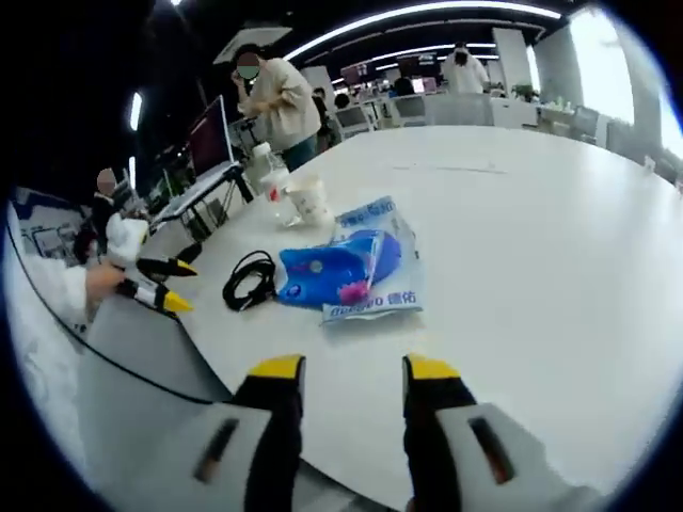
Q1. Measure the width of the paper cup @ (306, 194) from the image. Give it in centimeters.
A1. 5.7 centimeters

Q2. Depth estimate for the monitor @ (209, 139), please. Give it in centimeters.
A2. 57.2 centimeters

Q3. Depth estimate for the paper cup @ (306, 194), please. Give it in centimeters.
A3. 37.0 centimeters

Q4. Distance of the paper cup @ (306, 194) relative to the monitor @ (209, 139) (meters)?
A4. 0.544 meters

